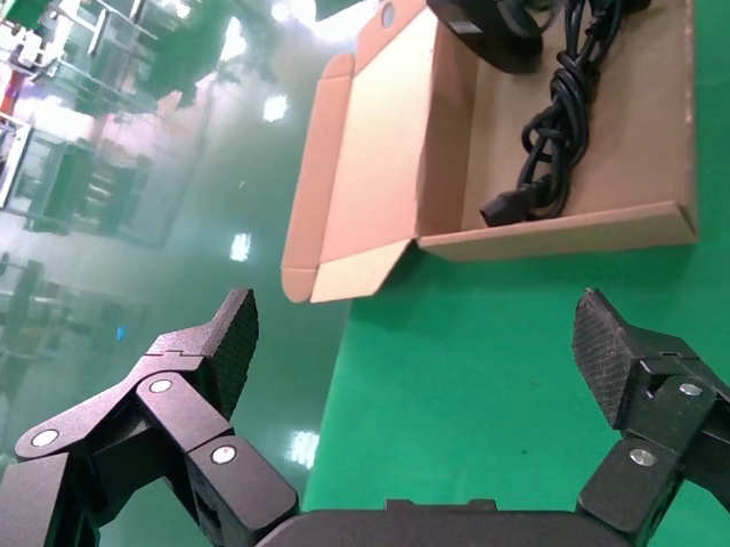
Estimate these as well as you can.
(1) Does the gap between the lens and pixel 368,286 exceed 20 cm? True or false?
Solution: true
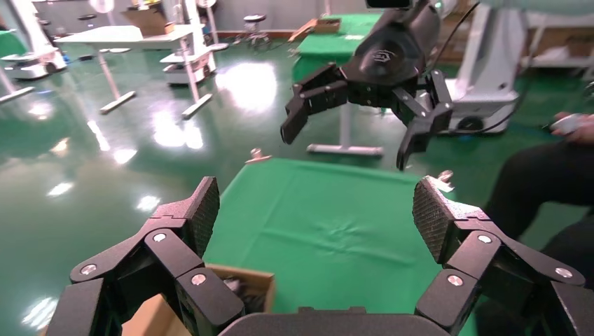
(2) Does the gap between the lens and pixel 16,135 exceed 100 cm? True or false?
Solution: true
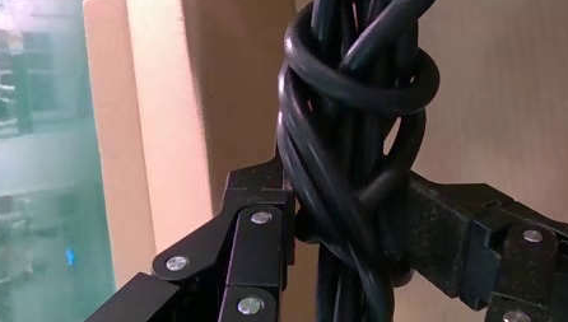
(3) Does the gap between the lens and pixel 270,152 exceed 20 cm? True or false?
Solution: true
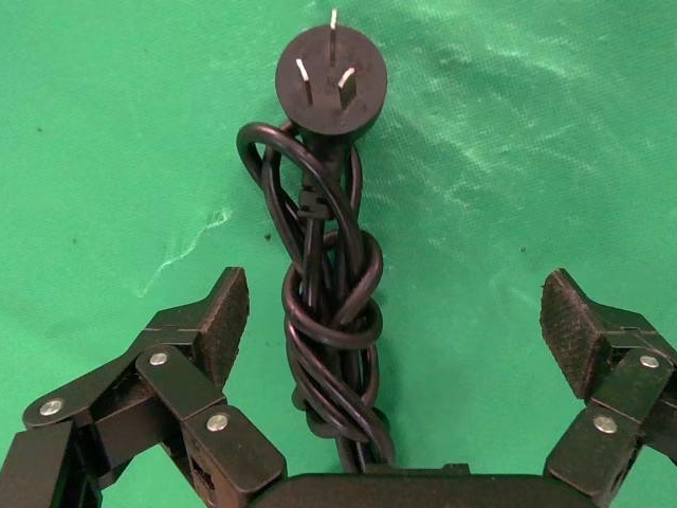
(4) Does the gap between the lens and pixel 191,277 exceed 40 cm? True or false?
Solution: false
